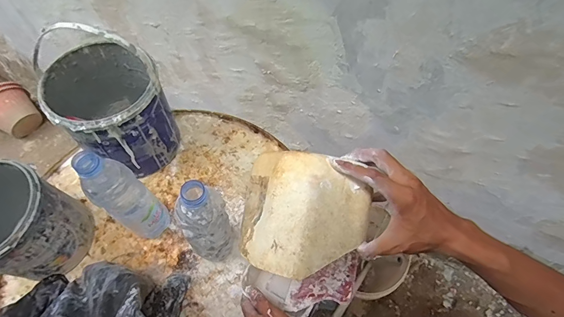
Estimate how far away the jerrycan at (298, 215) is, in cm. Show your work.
Edge pixels: (242, 216), (369, 217)
Physical span ~ 15.7 cm
Span in pixels = sqrt((369 - 242)**2 + (217 - 216)**2) = 127 px
Focal length ~ 340 px
Distance = focal length * physical span / span in pixels = 340 * 15.7 / 127 = 42.0 cm
